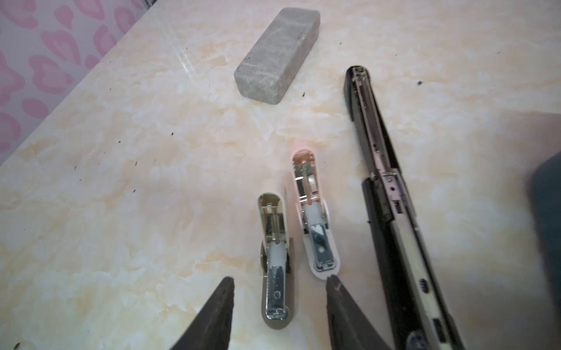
If you sort the olive stapler seen at (275, 273) and the black stapler seen at (382, 169) by negative x ascending, which is at index 0, the olive stapler seen at (275, 273) or the black stapler seen at (382, 169)?

the black stapler

If this photo were mirrored horizontally, would the olive stapler seen at (275, 273) appear to the right or left of the black stapler seen at (382, 169)?

right

